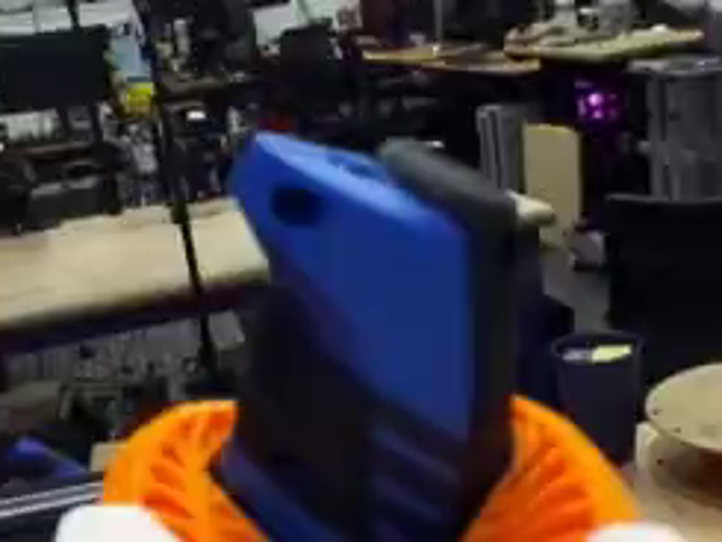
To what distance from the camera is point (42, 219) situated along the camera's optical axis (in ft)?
11.17

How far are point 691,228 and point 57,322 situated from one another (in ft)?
4.25

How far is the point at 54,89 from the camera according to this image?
4.11 metres

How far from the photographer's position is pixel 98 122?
4.14m

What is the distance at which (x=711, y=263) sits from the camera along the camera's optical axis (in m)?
1.72

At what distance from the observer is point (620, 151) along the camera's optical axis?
14.018 ft

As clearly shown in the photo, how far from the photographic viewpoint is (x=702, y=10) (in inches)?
157.85

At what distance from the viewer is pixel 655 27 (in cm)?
453.6

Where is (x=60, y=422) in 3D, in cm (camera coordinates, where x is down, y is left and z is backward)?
(34.2, 67.5, -239.4)

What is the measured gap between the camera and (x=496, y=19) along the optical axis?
557.4 centimetres

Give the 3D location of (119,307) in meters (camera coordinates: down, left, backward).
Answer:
(0.081, 0.520, -2.315)

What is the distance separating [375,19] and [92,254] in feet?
11.25

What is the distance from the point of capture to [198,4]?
5.50 metres

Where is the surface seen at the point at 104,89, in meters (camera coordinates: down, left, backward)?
(-0.683, 0.972, -4.134)
